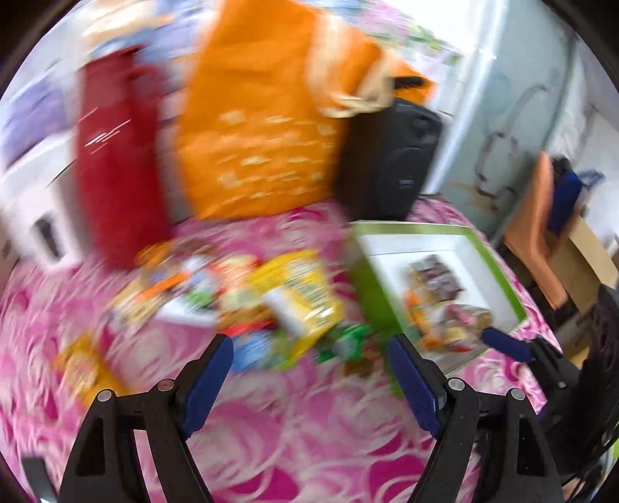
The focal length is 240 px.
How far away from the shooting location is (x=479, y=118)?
0.417 m

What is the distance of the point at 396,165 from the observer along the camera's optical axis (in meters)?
0.299

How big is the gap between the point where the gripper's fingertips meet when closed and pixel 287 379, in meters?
0.122

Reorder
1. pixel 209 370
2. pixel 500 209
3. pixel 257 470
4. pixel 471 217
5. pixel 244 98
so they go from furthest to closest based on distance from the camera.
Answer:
pixel 500 209
pixel 471 217
pixel 244 98
pixel 257 470
pixel 209 370

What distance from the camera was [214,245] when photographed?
0.966ft

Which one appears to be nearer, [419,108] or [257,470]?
[257,470]

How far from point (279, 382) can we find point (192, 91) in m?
0.312

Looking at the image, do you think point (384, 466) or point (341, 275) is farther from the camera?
point (341, 275)

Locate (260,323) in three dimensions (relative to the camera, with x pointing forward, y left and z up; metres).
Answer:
(0.239, 0.052, -0.053)

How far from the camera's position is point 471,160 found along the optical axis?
0.539 m

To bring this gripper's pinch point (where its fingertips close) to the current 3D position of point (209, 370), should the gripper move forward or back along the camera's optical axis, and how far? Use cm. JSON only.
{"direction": "back", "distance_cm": 4.6}

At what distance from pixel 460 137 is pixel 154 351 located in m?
0.713

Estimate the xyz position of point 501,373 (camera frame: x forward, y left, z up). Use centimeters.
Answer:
(25.9, -30.0, -16.0)

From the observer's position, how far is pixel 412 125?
10.24 inches

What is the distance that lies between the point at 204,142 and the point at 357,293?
0.267 m

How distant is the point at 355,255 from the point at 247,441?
0.241 meters

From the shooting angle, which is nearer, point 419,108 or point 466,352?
point 419,108

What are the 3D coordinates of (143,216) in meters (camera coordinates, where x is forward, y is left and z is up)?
(0.250, 0.219, 0.073)

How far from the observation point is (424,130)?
27.1cm

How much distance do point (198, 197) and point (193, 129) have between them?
3.53 inches

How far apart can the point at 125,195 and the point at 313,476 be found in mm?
368

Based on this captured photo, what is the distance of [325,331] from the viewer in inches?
9.26

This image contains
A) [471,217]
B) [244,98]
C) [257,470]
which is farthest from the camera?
[471,217]

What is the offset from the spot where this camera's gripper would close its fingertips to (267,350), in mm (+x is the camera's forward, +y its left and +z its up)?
(93, 42, -43)

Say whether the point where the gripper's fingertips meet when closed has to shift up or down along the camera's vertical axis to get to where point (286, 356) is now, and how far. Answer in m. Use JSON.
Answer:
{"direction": "down", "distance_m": 0.051}

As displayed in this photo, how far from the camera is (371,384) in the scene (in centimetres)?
23.7

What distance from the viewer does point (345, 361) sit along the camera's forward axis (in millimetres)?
250
